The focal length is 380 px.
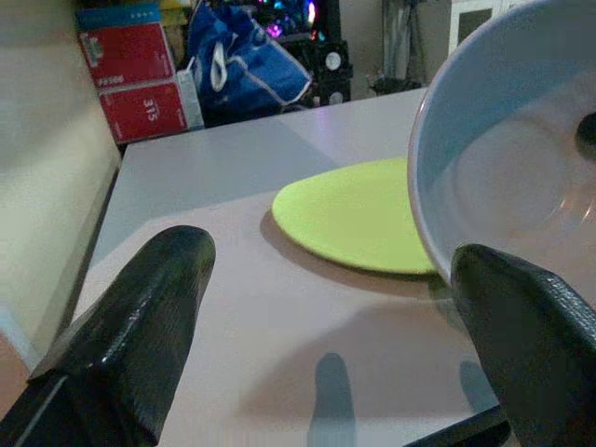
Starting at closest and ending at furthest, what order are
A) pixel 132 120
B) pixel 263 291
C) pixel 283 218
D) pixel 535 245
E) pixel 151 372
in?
pixel 151 372 → pixel 535 245 → pixel 263 291 → pixel 283 218 → pixel 132 120

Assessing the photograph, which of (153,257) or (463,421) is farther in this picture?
(463,421)

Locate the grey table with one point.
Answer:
(214,177)

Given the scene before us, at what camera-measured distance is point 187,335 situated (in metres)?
0.083

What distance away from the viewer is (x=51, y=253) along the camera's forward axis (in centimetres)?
34.0

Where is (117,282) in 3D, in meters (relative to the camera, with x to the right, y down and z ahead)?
(-0.034, 0.011, 0.071)

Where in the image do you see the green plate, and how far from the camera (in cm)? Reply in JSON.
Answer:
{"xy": [358, 219], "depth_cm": 35.6}

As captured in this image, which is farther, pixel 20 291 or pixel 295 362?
pixel 20 291

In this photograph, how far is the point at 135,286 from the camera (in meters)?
0.069

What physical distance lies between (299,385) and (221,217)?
228 millimetres

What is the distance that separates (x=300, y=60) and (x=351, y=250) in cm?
90.9

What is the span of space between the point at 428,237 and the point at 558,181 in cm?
10.5

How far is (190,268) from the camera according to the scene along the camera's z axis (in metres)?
0.082

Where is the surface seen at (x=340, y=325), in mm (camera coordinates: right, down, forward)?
(25, 63, 238)

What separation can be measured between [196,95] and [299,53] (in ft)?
1.292

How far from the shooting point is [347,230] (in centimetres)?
33.9

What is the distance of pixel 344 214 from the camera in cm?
36.7

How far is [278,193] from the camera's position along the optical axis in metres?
0.402

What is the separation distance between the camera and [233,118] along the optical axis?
2.857 feet
